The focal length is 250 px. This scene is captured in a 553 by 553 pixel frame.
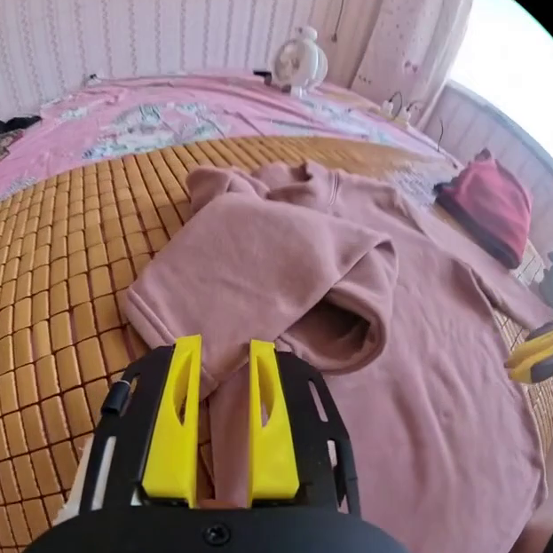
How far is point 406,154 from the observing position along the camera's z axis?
0.800 meters

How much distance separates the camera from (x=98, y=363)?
17.3 cm

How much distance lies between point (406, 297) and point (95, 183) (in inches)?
19.81

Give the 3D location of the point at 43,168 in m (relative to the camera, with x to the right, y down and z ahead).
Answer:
(-0.474, -0.277, 0.369)

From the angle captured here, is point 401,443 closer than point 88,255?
Yes

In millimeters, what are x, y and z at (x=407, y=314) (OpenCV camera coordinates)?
(165, 39, 292)

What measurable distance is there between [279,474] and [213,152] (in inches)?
20.53

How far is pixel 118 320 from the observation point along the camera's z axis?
8.01 inches

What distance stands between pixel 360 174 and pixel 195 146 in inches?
13.74

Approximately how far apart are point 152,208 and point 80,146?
0.369m

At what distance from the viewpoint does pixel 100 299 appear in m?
0.213

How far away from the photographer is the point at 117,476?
42 mm

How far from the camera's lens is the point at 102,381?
165mm

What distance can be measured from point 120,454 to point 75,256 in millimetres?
285

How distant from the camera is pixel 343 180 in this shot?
43.0 centimetres

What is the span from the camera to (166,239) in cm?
28.7

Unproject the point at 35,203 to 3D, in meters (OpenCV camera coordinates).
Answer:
(-0.390, -0.156, 0.291)

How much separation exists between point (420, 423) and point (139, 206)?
43.5 centimetres

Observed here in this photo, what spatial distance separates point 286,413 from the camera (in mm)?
77

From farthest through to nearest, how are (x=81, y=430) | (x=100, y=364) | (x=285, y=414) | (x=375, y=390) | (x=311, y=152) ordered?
(x=311, y=152) → (x=375, y=390) → (x=100, y=364) → (x=81, y=430) → (x=285, y=414)

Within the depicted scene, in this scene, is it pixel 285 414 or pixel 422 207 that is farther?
pixel 422 207

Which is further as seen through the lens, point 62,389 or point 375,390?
point 375,390

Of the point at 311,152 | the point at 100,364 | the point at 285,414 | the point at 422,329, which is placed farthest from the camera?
the point at 311,152
